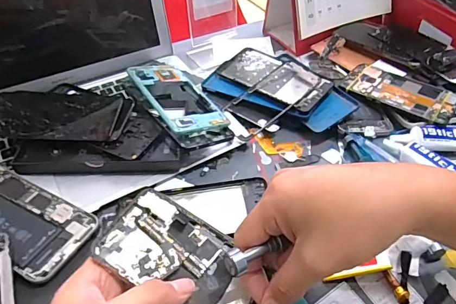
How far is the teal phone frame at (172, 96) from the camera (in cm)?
51.1
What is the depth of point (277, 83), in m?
0.547
